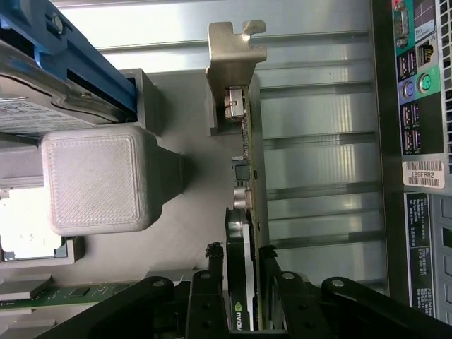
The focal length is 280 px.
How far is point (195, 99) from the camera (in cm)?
21.3
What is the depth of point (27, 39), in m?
0.075
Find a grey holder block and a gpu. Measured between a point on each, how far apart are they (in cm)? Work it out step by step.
Grey holder block: at (96, 179), depth ≈ 7.1 cm
Gpu: at (248, 176), depth ≈ 13.7 cm
Difference in the image plane ≈ 4.5 cm
Depth difference = 13.7 - 7.1 = 6.6 cm
Straight-line distance = sqrt(difference in the image plane^2 + depth difference^2) = sqrt(4.5^2 + 6.6^2) = 8.0 cm
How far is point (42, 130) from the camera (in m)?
0.179
